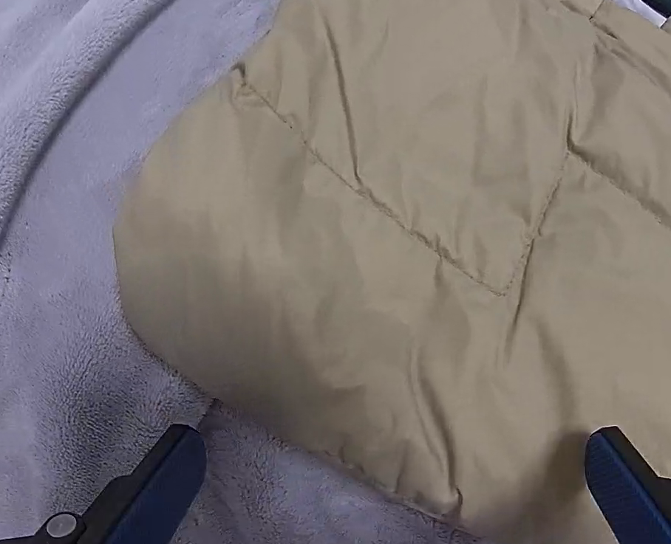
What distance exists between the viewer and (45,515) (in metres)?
0.120

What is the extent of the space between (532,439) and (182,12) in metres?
0.206

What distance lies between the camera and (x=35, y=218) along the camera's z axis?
0.444 feet

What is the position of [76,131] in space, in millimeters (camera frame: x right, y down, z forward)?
(-96, -52, 143)

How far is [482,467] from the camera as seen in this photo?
120 millimetres

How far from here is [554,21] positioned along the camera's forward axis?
0.562 feet

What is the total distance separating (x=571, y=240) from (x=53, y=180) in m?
0.183

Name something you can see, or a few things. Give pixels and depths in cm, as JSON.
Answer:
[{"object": "tan quilted puffer jacket", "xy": [499, 236], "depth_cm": 14.0}]

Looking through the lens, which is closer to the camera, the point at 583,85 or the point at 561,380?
the point at 561,380

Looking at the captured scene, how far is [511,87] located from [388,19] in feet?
0.175

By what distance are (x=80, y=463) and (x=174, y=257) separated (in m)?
0.078

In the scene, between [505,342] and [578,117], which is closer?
[505,342]

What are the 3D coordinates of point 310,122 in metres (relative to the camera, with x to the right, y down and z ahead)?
(-0.009, -0.047, 0.140)

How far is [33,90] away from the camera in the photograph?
0.129 meters

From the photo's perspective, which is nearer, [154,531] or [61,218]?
[154,531]

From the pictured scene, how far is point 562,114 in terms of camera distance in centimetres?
15.6

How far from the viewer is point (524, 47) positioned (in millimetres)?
161

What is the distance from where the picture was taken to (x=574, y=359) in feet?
0.422
